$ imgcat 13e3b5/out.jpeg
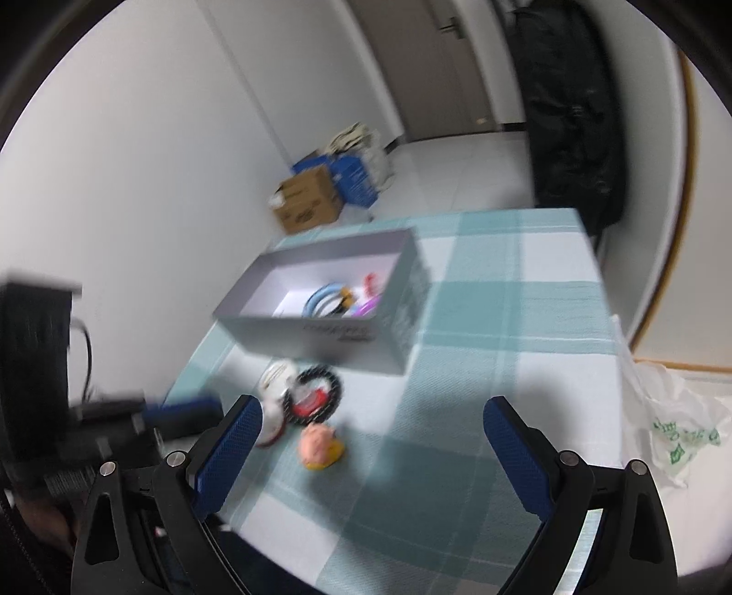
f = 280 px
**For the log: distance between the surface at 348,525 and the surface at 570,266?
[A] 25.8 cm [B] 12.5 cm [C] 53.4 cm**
[A]

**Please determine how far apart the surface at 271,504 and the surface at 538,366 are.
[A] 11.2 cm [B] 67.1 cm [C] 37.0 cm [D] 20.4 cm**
[D]

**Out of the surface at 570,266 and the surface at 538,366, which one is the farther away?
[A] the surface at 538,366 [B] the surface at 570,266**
[B]

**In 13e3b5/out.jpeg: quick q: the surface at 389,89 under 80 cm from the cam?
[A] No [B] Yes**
[A]

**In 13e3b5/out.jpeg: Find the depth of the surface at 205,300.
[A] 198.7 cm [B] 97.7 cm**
[B]

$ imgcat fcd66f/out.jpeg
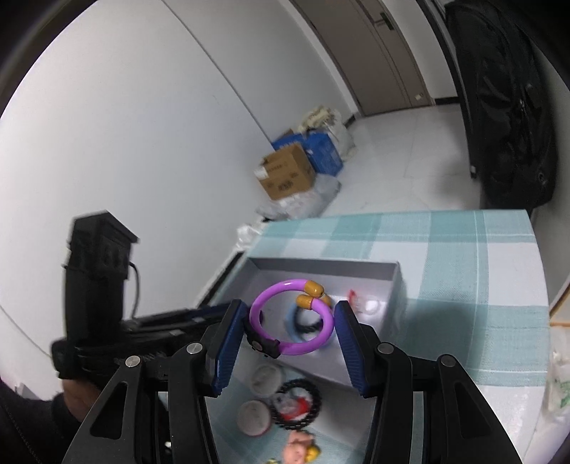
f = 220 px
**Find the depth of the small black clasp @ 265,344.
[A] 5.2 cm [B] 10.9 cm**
[B]

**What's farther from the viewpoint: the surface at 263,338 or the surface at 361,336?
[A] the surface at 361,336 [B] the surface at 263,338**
[B]

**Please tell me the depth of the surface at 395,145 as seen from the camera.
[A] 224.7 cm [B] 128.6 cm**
[B]

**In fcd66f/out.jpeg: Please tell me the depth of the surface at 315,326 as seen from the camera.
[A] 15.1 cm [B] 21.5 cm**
[B]

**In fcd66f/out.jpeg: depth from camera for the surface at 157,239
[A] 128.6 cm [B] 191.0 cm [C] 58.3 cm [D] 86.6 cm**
[D]

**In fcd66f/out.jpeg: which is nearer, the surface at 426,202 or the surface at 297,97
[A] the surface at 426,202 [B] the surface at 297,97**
[A]

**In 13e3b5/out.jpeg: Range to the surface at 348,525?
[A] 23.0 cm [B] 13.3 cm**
[B]

